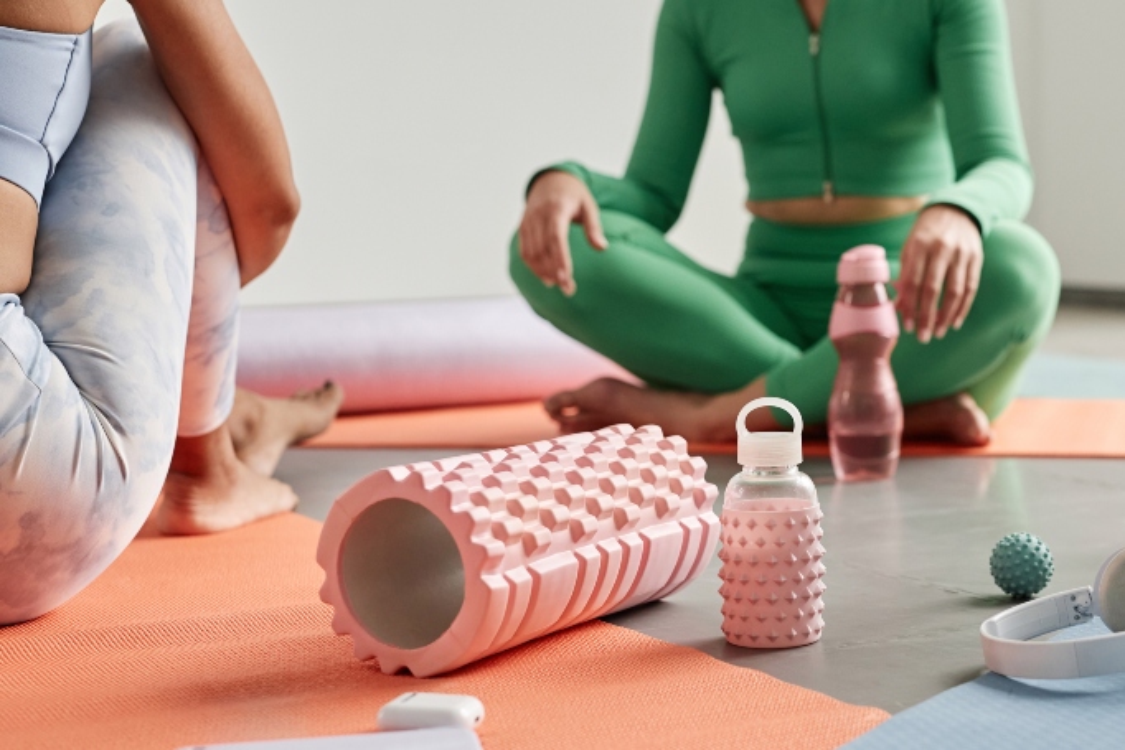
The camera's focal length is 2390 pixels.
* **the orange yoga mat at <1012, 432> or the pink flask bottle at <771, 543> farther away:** orange yoga mat
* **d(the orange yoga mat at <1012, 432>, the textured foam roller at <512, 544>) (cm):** 130
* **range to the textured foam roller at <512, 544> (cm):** 165
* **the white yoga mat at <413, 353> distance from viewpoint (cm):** 330
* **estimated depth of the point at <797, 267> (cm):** 293
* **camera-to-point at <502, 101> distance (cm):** 392
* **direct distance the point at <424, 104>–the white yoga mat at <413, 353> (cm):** 65
